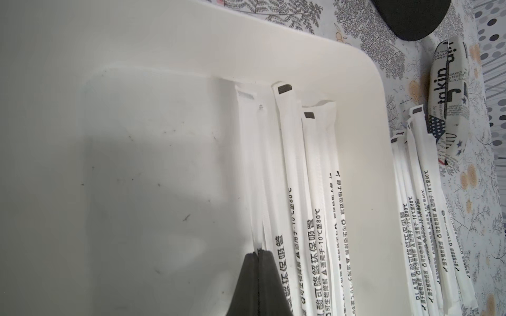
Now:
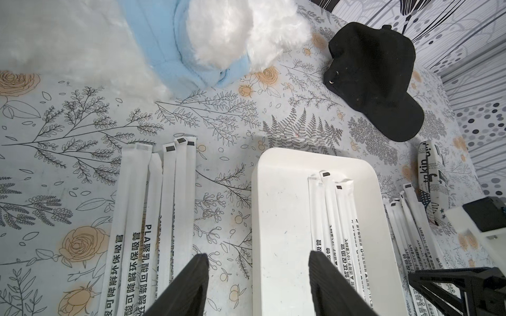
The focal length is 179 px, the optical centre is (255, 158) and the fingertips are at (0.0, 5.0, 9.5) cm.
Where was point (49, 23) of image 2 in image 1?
out of view
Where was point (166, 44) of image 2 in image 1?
out of view
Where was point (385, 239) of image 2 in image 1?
[385, 194]
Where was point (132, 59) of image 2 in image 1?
out of view
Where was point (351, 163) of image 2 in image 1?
[337, 52]
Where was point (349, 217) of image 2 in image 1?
[325, 169]
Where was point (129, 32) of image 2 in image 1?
out of view
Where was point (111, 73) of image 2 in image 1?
out of view
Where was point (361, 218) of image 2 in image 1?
[346, 165]
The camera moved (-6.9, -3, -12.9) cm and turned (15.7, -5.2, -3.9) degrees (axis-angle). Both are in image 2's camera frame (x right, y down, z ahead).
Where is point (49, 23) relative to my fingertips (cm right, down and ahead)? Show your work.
Same point in image 1: out of view, so can't triangulate
Estimated depth ≈ 10.0 cm
Right of the camera ≈ -11.5 cm
Down from the camera ≈ -7.1 cm
From the fingertips = (right, down, depth) − fingertips = (-11.5, -7.1, 10.0) − (0.0, 5.0, 9.5) = (-11.5, -12.1, 0.5) cm
Between the fingers? no
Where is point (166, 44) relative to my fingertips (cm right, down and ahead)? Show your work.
Same point in image 1: out of view, so can't triangulate
Estimated depth ≈ 14.1 cm
Right of the camera ≈ -7.1 cm
Down from the camera ≈ -8.5 cm
From the fingertips = (right, down, depth) − fingertips = (-7.1, -8.5, 14.1) − (0.0, 5.0, 9.5) = (-7.1, -13.5, 4.6) cm
Between the fingers? no
